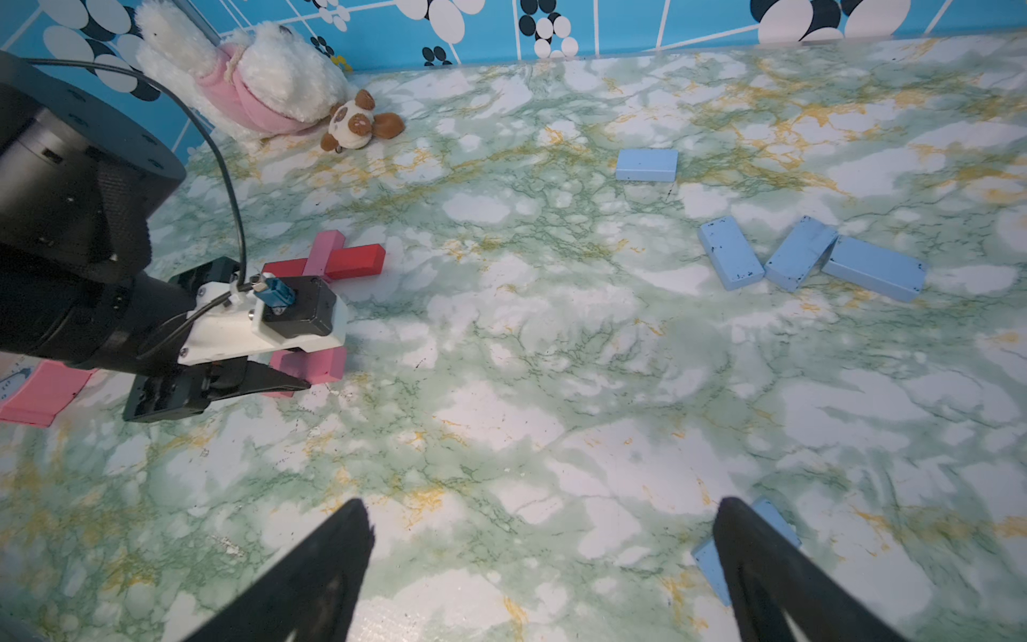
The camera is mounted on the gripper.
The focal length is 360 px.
Between the fluffy plush toy at pixel (x=265, y=85) and the light blue block at pixel (x=882, y=270), which is at greater depth?
Answer: The fluffy plush toy
